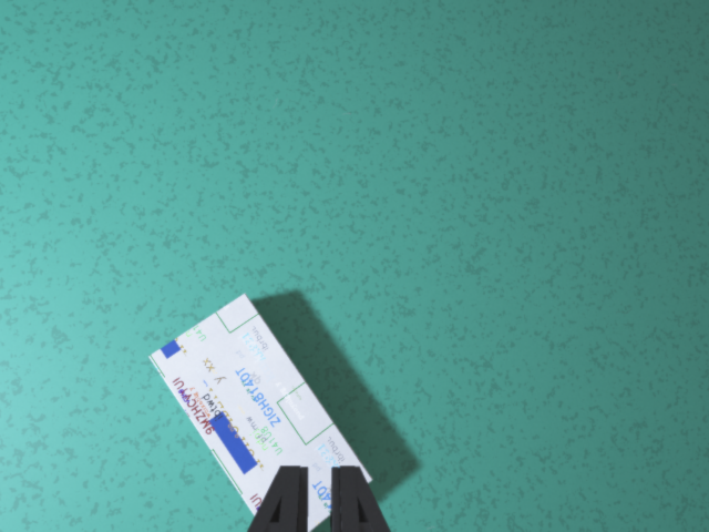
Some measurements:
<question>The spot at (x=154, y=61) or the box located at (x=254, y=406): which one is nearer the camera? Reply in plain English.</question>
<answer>The box located at (x=254, y=406) is closest.</answer>
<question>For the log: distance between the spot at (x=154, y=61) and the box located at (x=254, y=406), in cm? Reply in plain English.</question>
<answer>It comes to 29.2 cm.</answer>
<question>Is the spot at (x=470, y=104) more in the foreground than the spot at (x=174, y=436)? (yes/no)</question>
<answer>no</answer>
